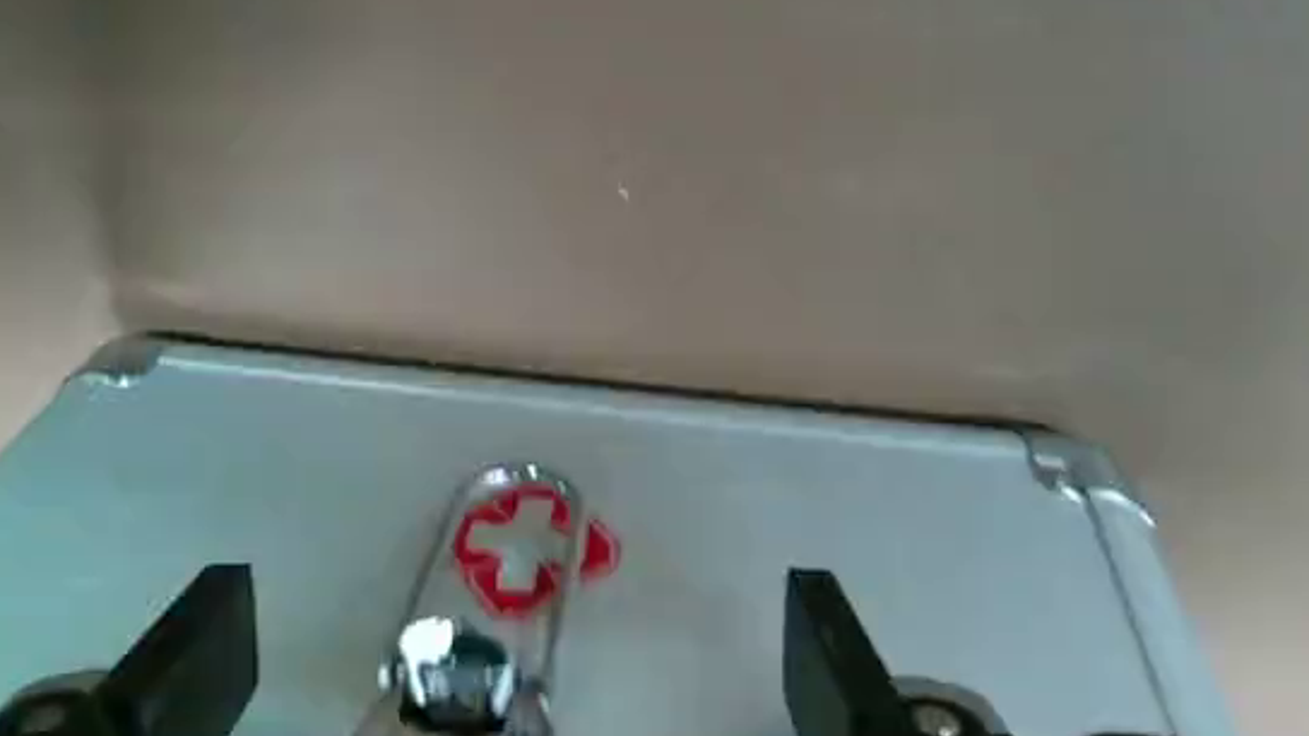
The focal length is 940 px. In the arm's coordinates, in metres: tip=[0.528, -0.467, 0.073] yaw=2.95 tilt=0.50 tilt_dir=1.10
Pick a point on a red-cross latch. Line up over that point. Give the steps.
Red-cross latch: pixel (532, 549)
Spot straight below the gripper: (525, 585)
Offset right in the picture ≈ -0.003 m
Offset up in the picture ≈ -0.010 m (measured parallel to the ground, though from here the point appears above the landing spot)
Picture right, in the arm's axes = (cos(yaw), sin(yaw)) = (cos(2.95), sin(2.95)) = (-0.982, 0.190)
Picture up, in the arm's axes = (-sin(yaw), cos(yaw)) = (-0.190, -0.982)
Move = offset right * picture right + offset up * picture up = -0.003 * (-0.982, 0.190) + (-0.010) * (-0.190, -0.982) = (0.005, 0.009) m
New position = tip + move = (0.528, -0.467) + (0.005, 0.009) = (0.533, -0.458) m
Length of the move = sqrt(0.005^2 + 0.009^2) = 0.010 m
Lined up before moving (within 0.02 m)? 0.010 < 0.02, so yes
